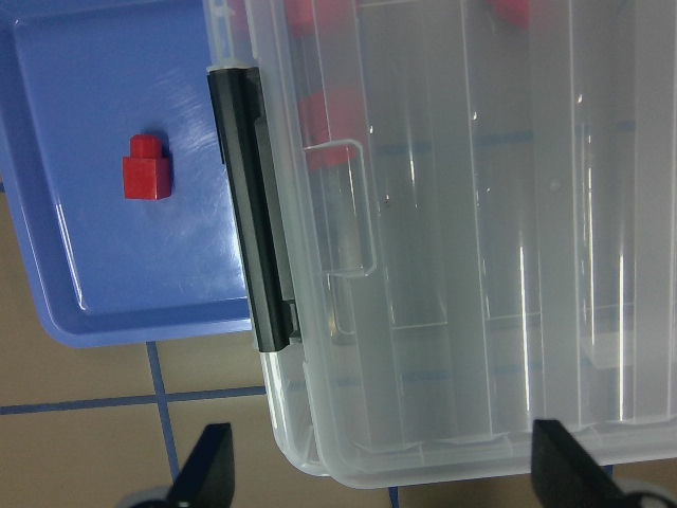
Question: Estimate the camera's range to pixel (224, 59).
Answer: 0.287 meters

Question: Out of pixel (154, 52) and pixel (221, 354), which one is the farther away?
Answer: pixel (221, 354)

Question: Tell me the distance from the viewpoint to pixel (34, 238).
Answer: 0.465 meters

